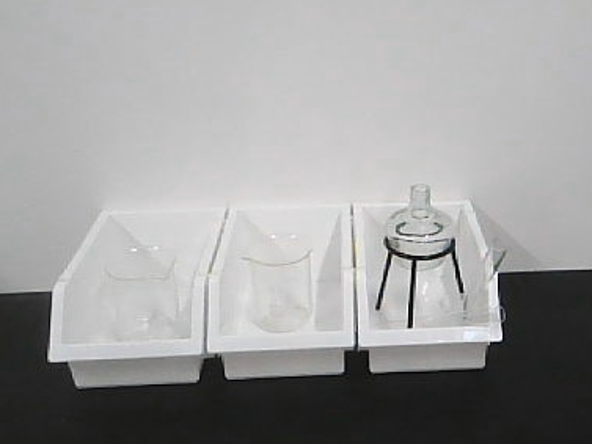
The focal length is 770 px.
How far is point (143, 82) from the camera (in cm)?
92.2
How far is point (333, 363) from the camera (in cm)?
84.7
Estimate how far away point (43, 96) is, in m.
0.922
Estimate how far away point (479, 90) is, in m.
0.952
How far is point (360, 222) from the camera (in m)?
0.982
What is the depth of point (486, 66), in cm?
94.4
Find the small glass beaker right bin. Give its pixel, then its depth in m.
(481, 284), 0.839 m
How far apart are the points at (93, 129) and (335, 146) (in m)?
0.294
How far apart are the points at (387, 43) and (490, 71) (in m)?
0.132
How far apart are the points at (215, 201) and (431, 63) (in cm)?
32.3
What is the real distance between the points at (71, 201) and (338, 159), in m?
0.342
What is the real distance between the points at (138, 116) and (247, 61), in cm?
15.0
